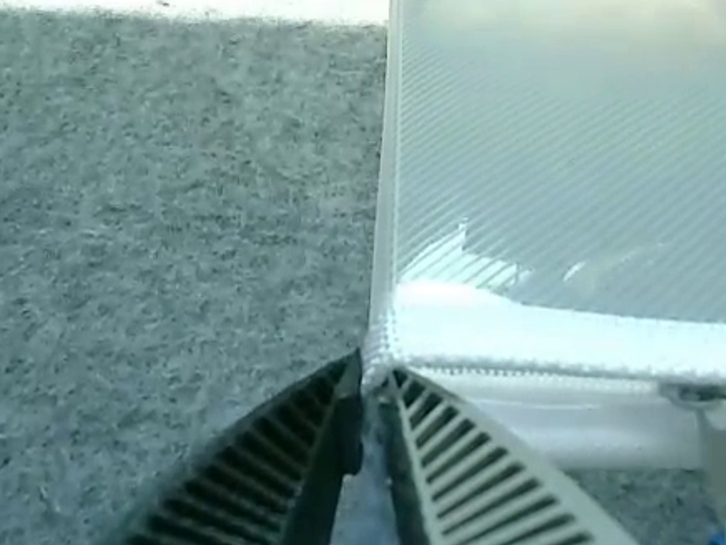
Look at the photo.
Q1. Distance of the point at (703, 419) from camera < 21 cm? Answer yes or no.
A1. Yes

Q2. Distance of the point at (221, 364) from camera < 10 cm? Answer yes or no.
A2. No

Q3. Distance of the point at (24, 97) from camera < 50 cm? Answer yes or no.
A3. Yes

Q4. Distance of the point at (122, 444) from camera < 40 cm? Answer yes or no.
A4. Yes

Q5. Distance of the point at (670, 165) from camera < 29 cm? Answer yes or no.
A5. Yes

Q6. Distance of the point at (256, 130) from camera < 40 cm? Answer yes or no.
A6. Yes

